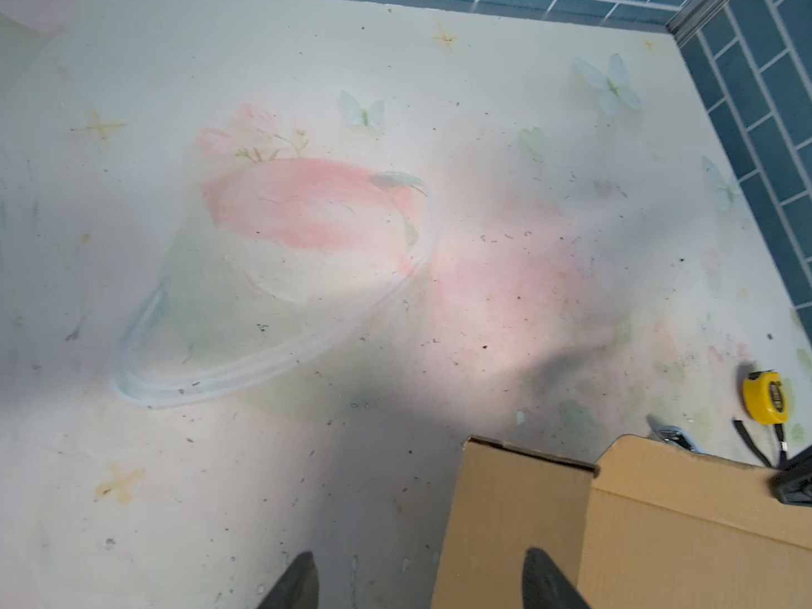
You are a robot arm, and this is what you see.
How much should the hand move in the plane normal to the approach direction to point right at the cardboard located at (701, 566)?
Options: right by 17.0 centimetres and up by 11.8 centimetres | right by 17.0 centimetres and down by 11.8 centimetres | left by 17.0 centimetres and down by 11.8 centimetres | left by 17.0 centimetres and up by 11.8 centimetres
right by 17.0 centimetres and down by 11.8 centimetres
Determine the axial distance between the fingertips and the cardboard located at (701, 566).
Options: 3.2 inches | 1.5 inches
3.2 inches
